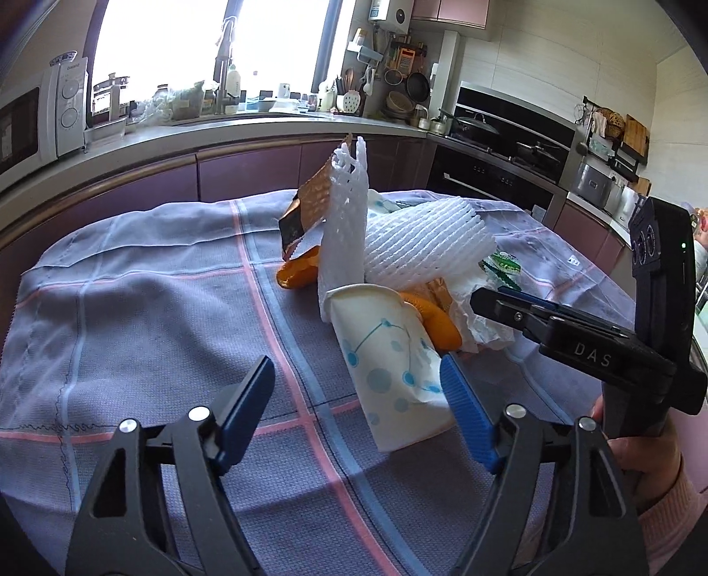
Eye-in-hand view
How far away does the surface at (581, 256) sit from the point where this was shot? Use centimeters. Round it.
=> 46 cm
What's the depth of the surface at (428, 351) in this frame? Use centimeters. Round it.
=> 13 cm
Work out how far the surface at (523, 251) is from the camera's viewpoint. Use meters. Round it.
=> 0.38 m
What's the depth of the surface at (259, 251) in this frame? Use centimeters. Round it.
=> 25 cm
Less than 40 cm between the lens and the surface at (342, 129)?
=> No
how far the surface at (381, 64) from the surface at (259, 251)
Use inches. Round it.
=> 77 in
